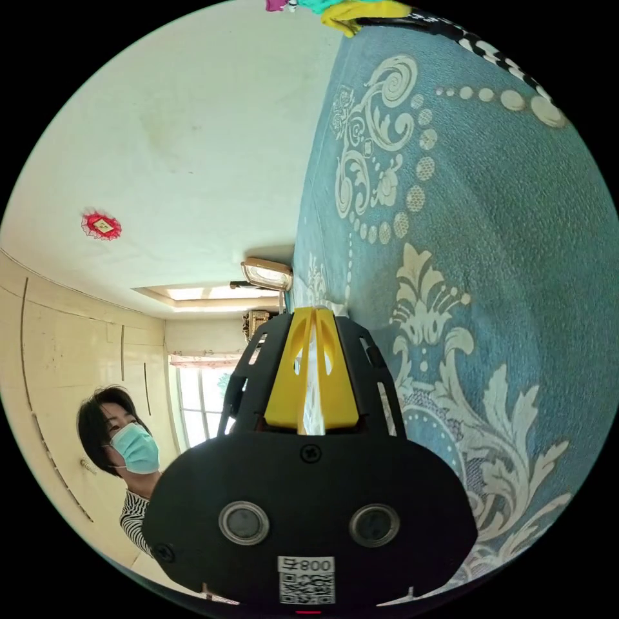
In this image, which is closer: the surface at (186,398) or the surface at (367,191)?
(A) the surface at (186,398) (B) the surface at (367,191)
B
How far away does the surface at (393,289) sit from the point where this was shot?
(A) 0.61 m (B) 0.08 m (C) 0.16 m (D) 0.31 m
C
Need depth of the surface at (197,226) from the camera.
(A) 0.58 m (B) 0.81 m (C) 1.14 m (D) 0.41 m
B
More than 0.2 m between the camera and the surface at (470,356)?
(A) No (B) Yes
A
